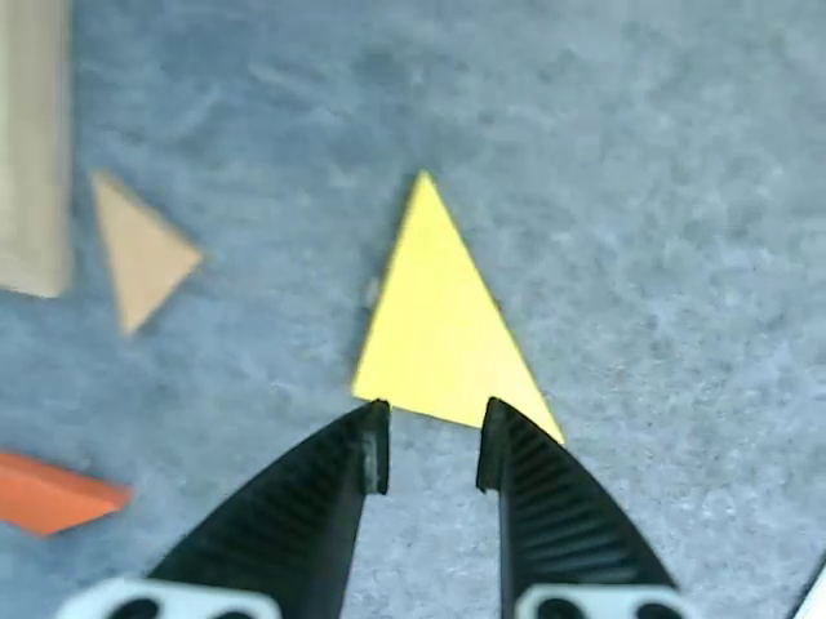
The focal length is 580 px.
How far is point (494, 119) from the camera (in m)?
0.152
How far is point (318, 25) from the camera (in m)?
0.145
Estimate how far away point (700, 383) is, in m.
0.182
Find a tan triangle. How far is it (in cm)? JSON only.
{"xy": [136, 252], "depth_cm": 16.1}
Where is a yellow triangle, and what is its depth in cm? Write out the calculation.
Location: (439, 323)
Endpoints: (354, 377), (494, 305)
Apparent size = sqrt((494 - 354)^2 + (377 - 305)^2) = 157 px
Actual size ≈ 4.7 cm
Distance from the camera = focal length * actual size / apparent size = 580 * 4.7 / 157 = 17.4 cm
